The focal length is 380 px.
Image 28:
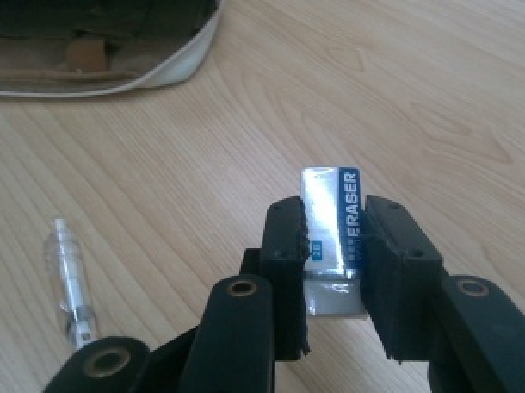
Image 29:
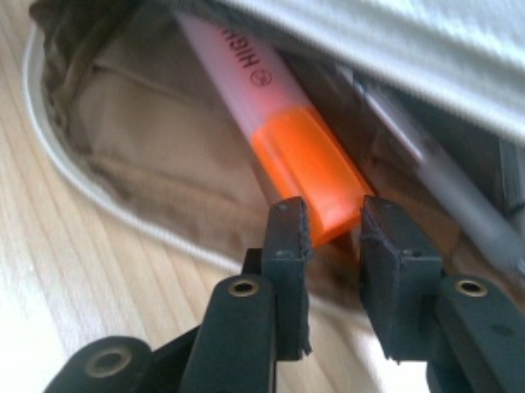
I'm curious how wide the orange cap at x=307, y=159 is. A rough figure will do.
roughly 20 millimeters

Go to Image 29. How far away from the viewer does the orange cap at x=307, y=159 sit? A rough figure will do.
roughly 96 millimeters

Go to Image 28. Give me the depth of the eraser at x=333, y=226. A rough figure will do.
roughly 89 millimeters

